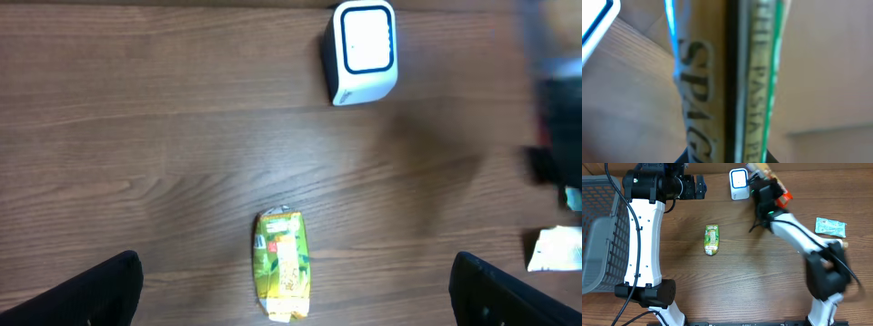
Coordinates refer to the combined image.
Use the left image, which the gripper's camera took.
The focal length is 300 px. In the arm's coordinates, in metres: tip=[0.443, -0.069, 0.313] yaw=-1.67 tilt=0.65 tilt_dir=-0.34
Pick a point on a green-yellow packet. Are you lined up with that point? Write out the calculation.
Green-yellow packet: pixel (283, 265)
Where the gripper would land, going straight down: (248, 226)
Gap right in the image: about 0.044 m
Gap up in the image: about -0.046 m
Image right, in the arm's axes = (cos(yaw), sin(yaw)) = (cos(-1.67), sin(-1.67)) = (-0.099, -0.995)
Image up, in the arm's axes = (-sin(yaw), cos(yaw)) = (0.995, -0.099)
Move = gap right * image right + gap up * image up = 0.044 * (-0.099, -0.995) + (-0.046) * (0.995, -0.099) = (-0.050, -0.039) m
Target = tip + move = (0.443, -0.069) + (-0.050, -0.039) = (0.393, -0.108) m
Length of the move = sqrt((-0.050)^2 + (-0.039)^2) = 0.063 m
Lined up (within 0.02 m)? 0.063 >= 0.02, so no
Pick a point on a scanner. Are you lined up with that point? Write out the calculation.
Scanner: pixel (364, 50)
Where the gripper would land, going straight down: (248, 226)
Gap right in the image: about 0.140 m
Gap up in the image: about 0.235 m
Image right, in the arm's axes = (cos(yaw), sin(yaw)) = (cos(-1.67), sin(-1.67)) = (-0.099, -0.995)
Image up, in the arm's axes = (-sin(yaw), cos(yaw)) = (0.995, -0.099)
Move = gap right * image right + gap up * image up = 0.140 * (-0.099, -0.995) + 0.235 * (0.995, -0.099) = (0.220, -0.163) m
Target = tip + move = (0.443, -0.069) + (0.220, -0.163) = (0.663, -0.232) m
Length of the move = sqrt(0.220^2 + (-0.163)^2) = 0.274 m
Lined up (within 0.02 m)? 0.274 >= 0.02, so no
